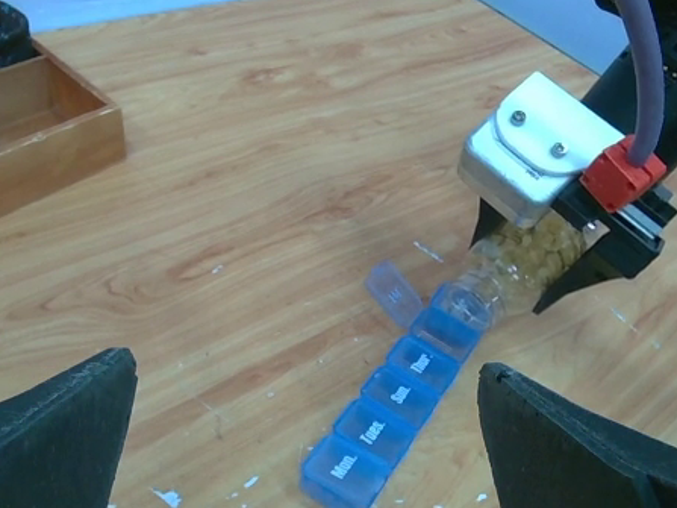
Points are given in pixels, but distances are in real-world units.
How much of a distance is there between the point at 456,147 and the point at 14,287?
38.1 centimetres

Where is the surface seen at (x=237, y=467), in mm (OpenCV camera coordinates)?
(-54, 113, 304)

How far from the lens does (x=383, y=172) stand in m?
0.505

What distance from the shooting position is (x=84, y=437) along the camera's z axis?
0.113 meters

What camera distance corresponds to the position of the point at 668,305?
17.66 inches

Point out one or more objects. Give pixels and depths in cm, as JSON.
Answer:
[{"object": "organizer strip", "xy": [397, 414], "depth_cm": 31.7}, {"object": "vial", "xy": [526, 254], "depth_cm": 34.8}]

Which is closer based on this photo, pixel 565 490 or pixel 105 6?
pixel 565 490

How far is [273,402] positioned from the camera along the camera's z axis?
0.335 meters

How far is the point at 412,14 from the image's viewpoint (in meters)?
0.732

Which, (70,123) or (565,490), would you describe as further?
(70,123)

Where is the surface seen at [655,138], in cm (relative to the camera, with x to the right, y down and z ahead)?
(10.0, -3.6, 19.4)

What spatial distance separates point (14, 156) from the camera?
38.2 cm

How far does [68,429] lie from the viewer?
10.6 cm

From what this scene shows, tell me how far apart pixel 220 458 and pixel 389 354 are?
0.114 m

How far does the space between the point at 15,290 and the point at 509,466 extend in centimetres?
33.5

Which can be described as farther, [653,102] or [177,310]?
[177,310]

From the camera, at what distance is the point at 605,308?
43.5 centimetres

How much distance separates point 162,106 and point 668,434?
45.7 cm
